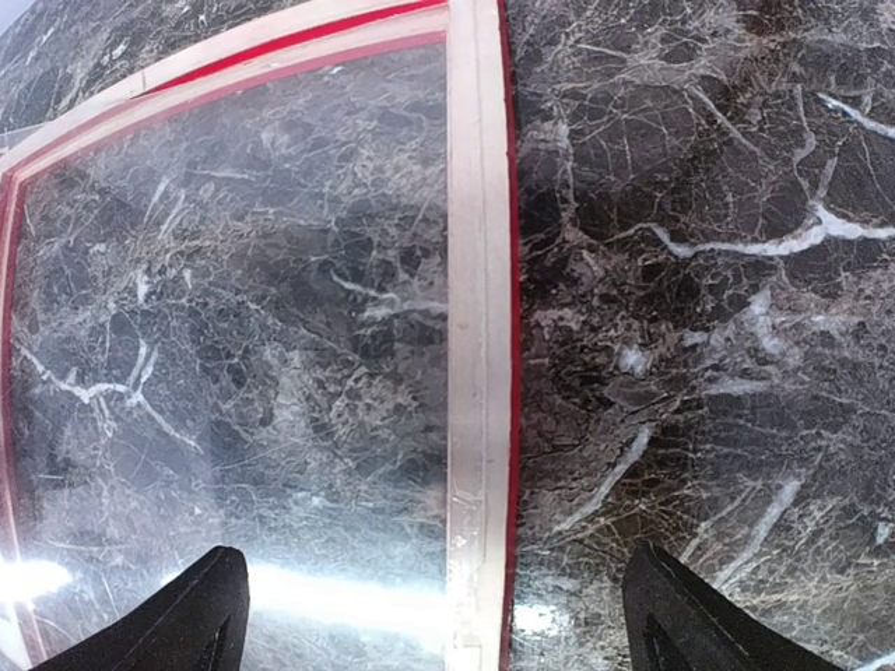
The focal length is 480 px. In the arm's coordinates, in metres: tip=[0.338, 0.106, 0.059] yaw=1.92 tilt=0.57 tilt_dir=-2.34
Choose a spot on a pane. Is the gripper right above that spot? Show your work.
Pane: at (231, 308)
Spot straight below the gripper: (465, 537)
Error right in the image ≈ -0.093 m
Error up in the image ≈ 0.068 m
Image right, in the arm's axes = (cos(yaw), sin(yaw)) = (cos(1.92), sin(1.92)) = (-0.342, 0.940)
Image up, in the arm's axes = (-sin(yaw), cos(yaw)) = (-0.940, -0.342)
Move = error right × image right + error up × image up = -0.093 × (-0.342, 0.940) + 0.068 × (-0.940, -0.342) = (-0.032, -0.111) m
Goal = tip + move = (0.338, 0.106) + (-0.032, -0.111) = (0.306, -0.005) m
Distance to move = √((-0.032)² + (-0.111)²) = 0.116 m
Lined up (within 0.02 m)? 0.116 ≥ 0.02, so no
